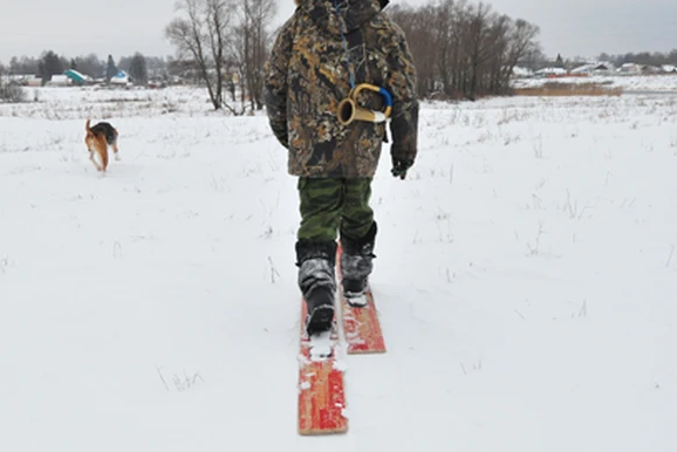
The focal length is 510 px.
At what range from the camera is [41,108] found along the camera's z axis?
3619cm

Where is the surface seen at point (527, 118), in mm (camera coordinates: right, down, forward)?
(6124, -3442, 17165)

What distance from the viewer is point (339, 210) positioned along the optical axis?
3.37 meters

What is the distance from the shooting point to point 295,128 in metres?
3.22

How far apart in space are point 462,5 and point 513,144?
43823mm

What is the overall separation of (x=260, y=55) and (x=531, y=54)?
204 feet

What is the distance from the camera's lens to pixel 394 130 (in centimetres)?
336

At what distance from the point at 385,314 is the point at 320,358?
0.78 meters

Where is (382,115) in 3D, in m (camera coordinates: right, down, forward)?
(0.26, -0.65, 3.12)

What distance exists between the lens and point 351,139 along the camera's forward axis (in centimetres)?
317

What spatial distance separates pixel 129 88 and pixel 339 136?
80.6 m

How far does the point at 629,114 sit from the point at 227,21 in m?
26.7

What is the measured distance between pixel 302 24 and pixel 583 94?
146 feet

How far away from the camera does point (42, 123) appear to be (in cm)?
2132

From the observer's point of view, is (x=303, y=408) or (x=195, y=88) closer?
(x=303, y=408)

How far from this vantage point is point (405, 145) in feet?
11.2

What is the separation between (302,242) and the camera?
3.30 m

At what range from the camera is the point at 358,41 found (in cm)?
312

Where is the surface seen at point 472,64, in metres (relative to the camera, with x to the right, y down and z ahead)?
(12.48, -14.95, 49.58)
